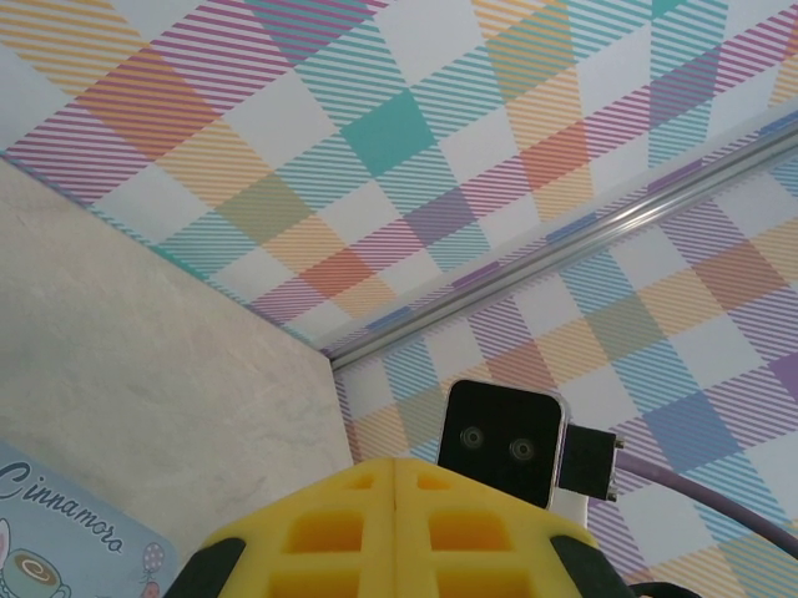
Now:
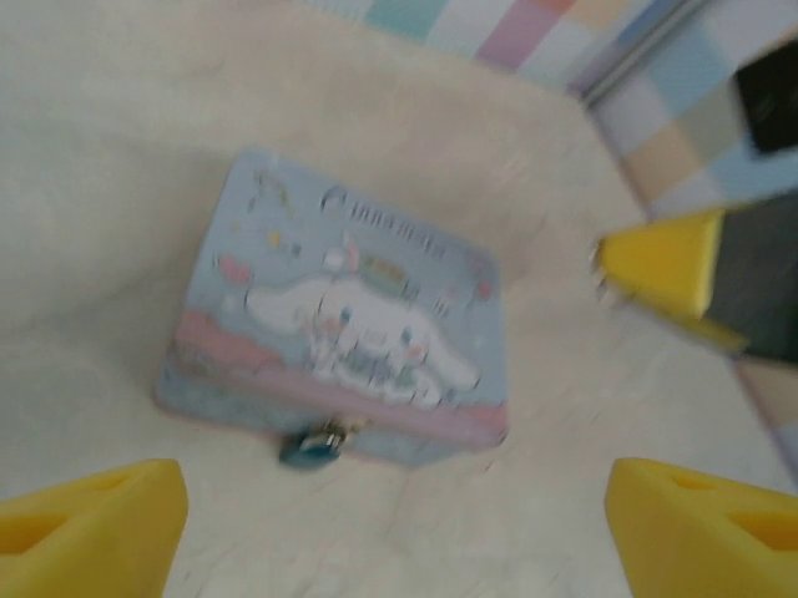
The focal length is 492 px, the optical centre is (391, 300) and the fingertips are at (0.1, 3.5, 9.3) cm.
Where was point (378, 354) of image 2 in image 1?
out of view
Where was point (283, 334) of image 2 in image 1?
out of view
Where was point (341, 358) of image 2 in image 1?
out of view
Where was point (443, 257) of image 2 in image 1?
[119, 549]
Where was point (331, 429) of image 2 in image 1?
out of view
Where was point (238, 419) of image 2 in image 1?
out of view
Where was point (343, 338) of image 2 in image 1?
out of view
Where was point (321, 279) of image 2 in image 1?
out of view
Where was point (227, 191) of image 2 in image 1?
out of view
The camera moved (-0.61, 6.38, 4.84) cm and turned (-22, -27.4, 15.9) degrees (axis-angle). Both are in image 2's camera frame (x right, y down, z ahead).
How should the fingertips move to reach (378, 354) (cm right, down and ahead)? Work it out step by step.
In image 1: out of view, so can't triangulate
Depth ≈ 23.9 cm
Right of the camera = (x - centre x) * depth / focal length = (378 - 391) * 23.9 / 492 = -0.6 cm
Down from the camera = (y - centre y) * depth / focal length = (354 - 300) * 23.9 / 492 = 2.6 cm
From the fingertips = (right, down, depth) - fingertips = (-0.6, 2.6, 23.9) - (0.1, 3.5, 9.3) = (-0.7, -0.9, 14.6) cm
Between the fingers? no
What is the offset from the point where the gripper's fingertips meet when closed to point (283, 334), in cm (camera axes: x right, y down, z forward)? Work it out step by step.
In image 1: out of view, so can't triangulate
Depth ≈ 21.7 cm
Right of the camera = (x - centre x) * depth / focal length = (283 - 391) * 21.7 / 492 = -4.8 cm
Down from the camera = (y - centre y) * depth / focal length = (334 - 300) * 21.7 / 492 = 1.5 cm
From the fingertips = (right, down, depth) - fingertips = (-4.8, 1.5, 21.7) - (0.1, 3.5, 9.3) = (-4.9, -2.0, 12.4) cm
Between the fingers? no
